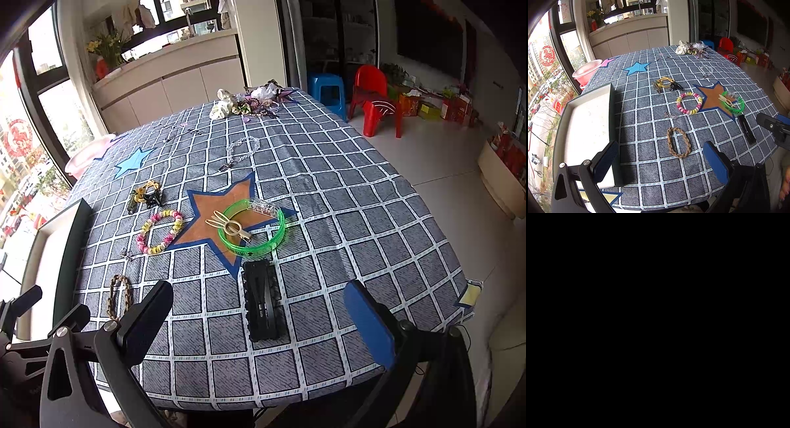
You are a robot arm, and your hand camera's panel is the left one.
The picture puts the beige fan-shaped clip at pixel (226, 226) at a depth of 225mm.
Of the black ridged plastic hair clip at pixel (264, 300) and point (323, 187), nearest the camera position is the black ridged plastic hair clip at pixel (264, 300).
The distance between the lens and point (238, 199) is 264mm.
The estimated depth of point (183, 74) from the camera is 1057mm.
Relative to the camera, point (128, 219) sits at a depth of 279mm.
